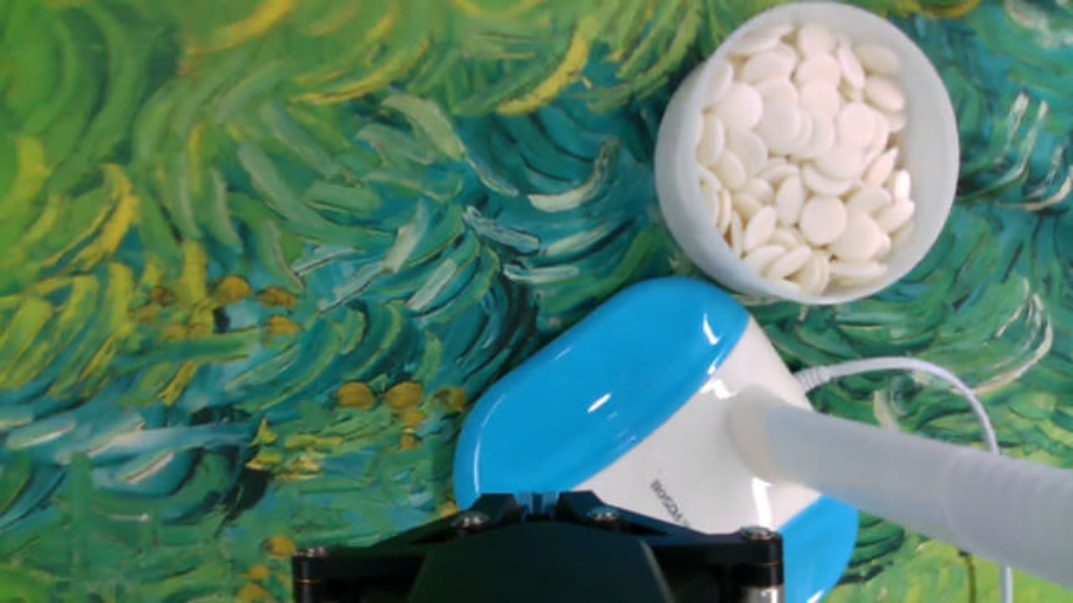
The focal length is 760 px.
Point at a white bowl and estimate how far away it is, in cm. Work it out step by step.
Location: (929, 151)
Endpoints: (703, 268), (921, 50)
Size in the image = sqrt((921 - 703)^2 + (268 - 50)^2) = 308 px
Real size ≈ 13.9 cm
Distance = focal length * real size / size in the image = 760 * 13.9 / 308 = 34.3 cm
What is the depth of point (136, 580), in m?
0.305
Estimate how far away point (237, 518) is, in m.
0.312
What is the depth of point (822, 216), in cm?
33.3
